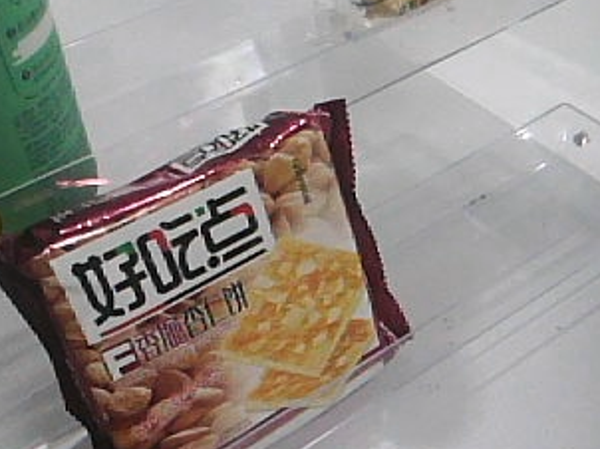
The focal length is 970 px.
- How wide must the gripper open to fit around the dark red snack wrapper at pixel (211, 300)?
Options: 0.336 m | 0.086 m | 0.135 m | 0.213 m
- 0.135 m
